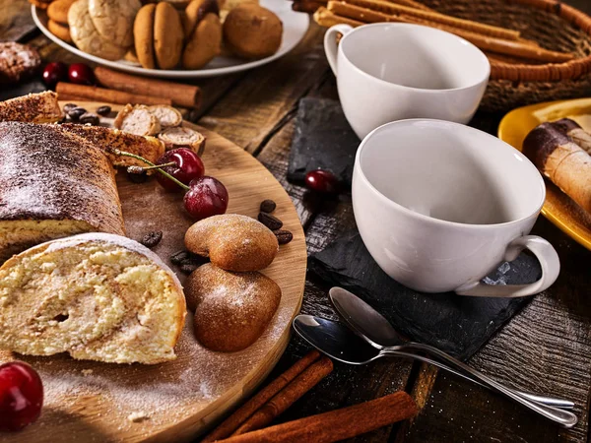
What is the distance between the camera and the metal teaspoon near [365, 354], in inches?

Somewhere near 18 inches.

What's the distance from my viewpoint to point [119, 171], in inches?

Depth: 21 inches.

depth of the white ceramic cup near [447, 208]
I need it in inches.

About 21 inches from the camera.

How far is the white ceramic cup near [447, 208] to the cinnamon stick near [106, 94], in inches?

Straight line: 9 inches.

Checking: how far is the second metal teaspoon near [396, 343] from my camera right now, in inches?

18 inches, roughly.

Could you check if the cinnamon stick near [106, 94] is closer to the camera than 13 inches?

no

